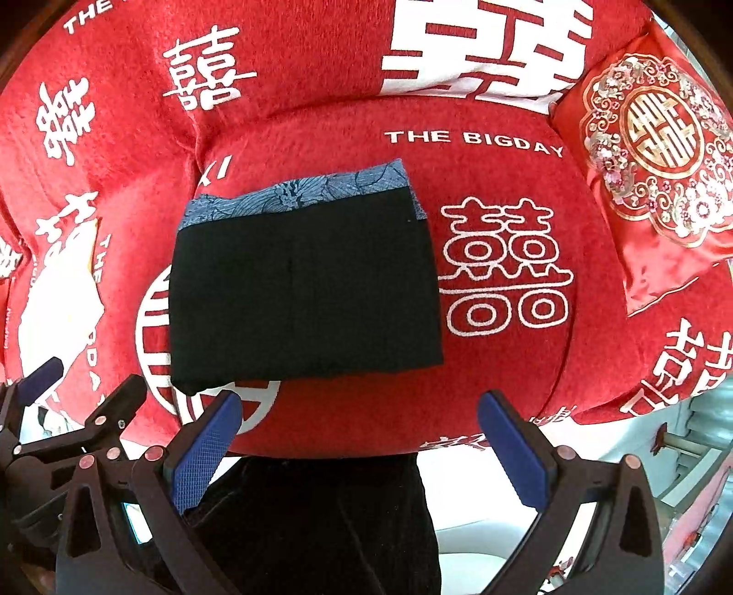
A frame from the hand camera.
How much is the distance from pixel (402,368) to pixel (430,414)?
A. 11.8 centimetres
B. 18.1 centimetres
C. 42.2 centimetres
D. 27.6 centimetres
A. 11.8 centimetres
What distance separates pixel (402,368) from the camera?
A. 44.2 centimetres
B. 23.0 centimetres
B. 23.0 centimetres
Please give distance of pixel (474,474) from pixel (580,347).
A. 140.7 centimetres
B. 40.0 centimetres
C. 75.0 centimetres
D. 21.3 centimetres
C. 75.0 centimetres
